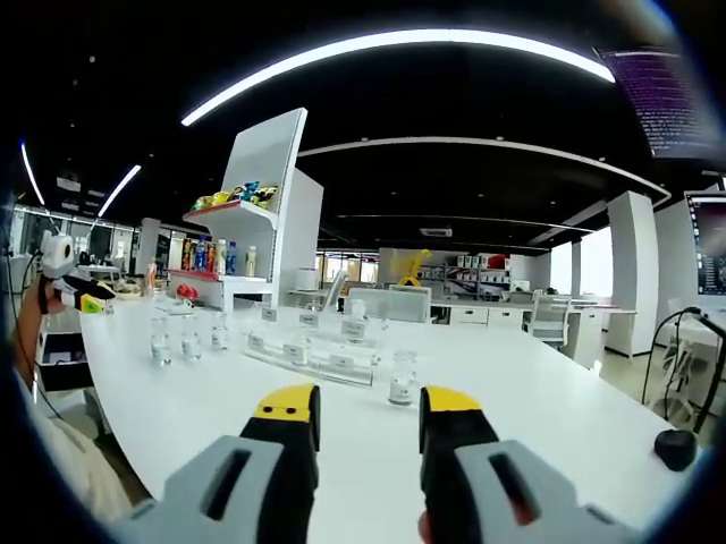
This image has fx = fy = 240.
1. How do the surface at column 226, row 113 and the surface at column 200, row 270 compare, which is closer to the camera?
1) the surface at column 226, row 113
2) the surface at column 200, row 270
2) the surface at column 200, row 270
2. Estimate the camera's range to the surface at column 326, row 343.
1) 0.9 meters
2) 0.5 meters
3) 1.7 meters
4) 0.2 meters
2) 0.5 meters
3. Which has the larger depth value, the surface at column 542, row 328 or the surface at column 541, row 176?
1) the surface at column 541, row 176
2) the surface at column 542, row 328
1) the surface at column 541, row 176
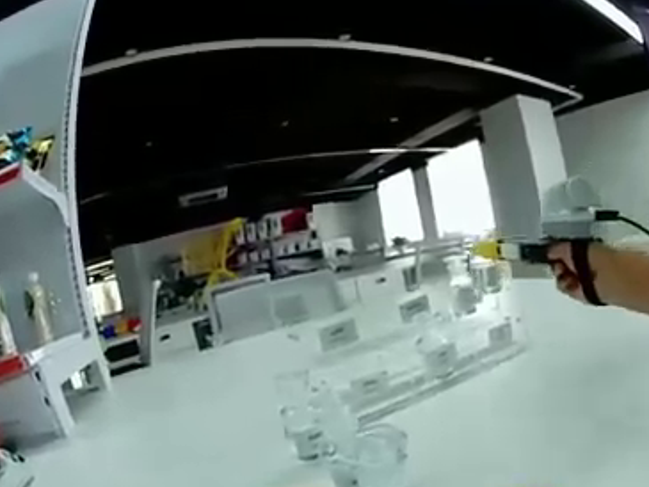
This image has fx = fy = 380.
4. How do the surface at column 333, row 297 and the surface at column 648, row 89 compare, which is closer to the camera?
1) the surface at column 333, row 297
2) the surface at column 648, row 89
1) the surface at column 333, row 297
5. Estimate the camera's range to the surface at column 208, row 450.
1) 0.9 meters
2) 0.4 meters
2) 0.4 meters
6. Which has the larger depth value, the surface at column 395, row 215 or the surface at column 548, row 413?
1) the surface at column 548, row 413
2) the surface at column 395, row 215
2) the surface at column 395, row 215
